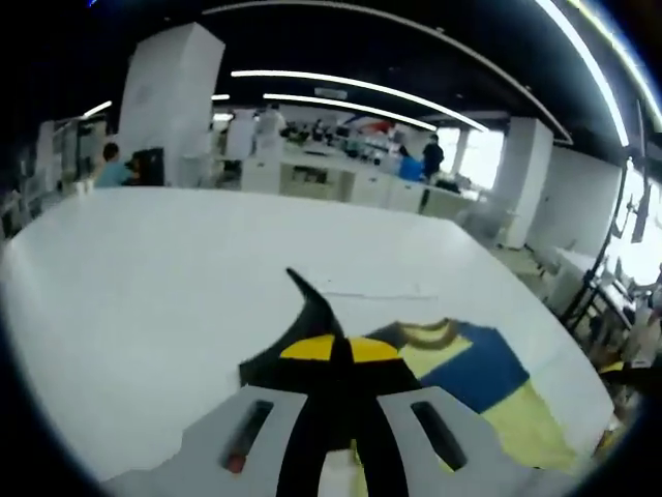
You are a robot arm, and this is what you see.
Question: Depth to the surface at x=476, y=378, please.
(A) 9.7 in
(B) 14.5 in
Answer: (A) 9.7 in

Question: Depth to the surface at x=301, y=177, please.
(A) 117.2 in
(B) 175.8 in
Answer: (B) 175.8 in

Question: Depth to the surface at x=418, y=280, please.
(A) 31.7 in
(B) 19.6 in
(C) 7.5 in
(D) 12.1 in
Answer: (B) 19.6 in

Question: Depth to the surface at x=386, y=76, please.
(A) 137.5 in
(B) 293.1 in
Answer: (A) 137.5 in

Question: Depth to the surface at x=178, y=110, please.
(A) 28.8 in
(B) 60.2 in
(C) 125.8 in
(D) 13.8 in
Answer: (B) 60.2 in

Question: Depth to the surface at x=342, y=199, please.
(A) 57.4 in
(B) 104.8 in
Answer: (B) 104.8 in

